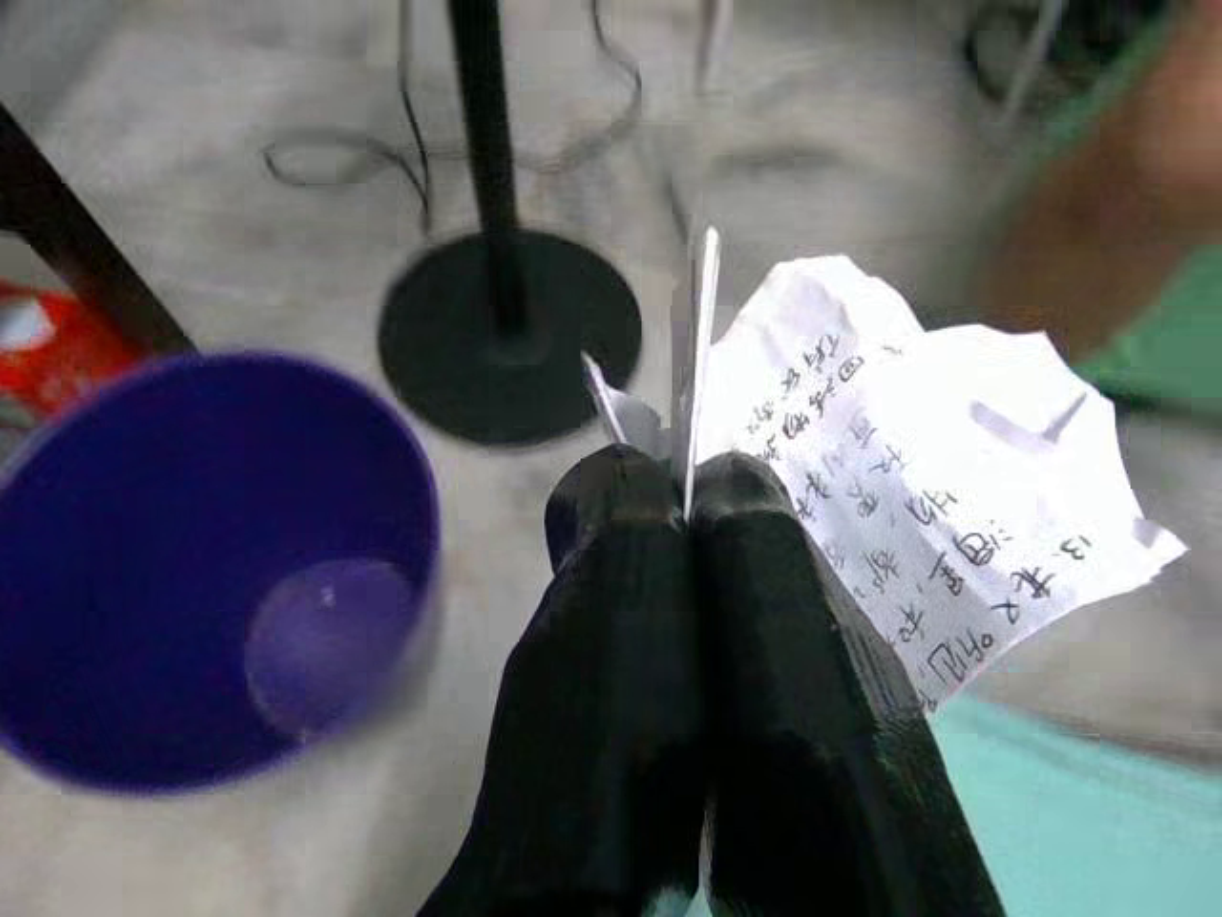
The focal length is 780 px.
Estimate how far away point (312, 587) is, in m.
0.749
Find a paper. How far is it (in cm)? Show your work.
Pixel: (948, 463)
Endpoints: (767, 279), (1067, 610)
Size in the image = sqrt((1067 - 767)^2 + (610 - 279)^2) = 447 px
Real size: about 6.5 cm
Distance = focal length * real size / size in the image = 780 * 6.5 / 447 = 11.3 cm
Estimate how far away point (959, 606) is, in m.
0.106
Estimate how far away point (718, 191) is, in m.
0.979
